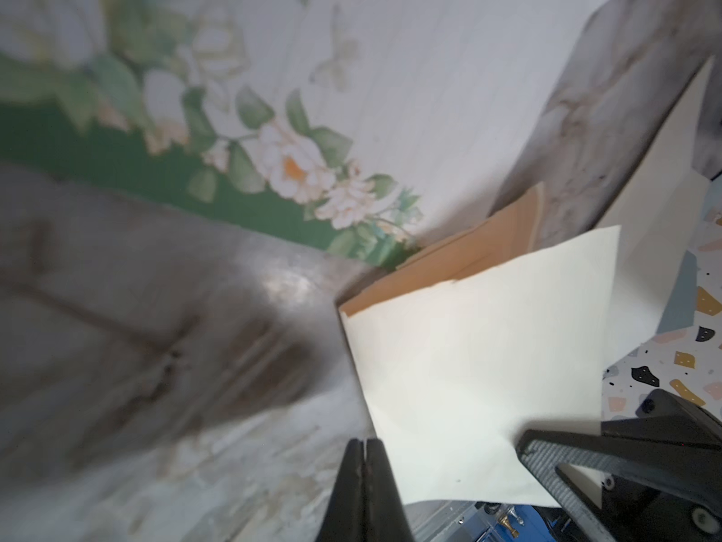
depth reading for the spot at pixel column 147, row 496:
8.0 cm
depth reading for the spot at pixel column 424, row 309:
9.6 cm
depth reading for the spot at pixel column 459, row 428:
13.1 cm
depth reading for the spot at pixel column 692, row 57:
14.3 cm
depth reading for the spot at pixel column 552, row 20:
8.3 cm
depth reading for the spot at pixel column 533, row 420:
13.1 cm
